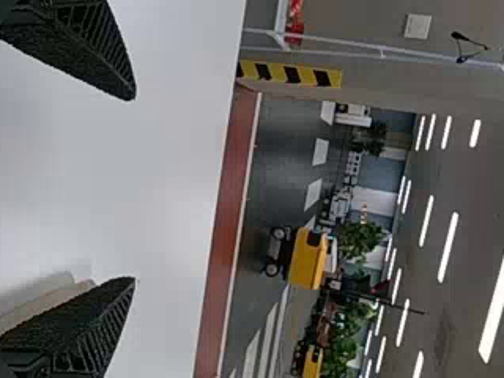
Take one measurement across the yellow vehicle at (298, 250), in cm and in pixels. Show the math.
Real size ≈ 73.7 cm
Edge pixels: (291, 283), (303, 228)
Apparent size = √((303 − 291)² + (283 − 228)²) = 56 px
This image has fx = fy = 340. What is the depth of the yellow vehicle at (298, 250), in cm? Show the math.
Distance from the camera = focal length × real size / apparent size = 340 × 73.7 / 56 = 447.5 cm
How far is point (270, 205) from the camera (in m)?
4.439
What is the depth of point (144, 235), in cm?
41.8
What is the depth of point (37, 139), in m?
0.258
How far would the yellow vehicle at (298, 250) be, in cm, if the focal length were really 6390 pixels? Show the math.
Distance from the camera = focal length × real size / apparent size = 6390 × 73.7 / 56 = 8409.7 cm
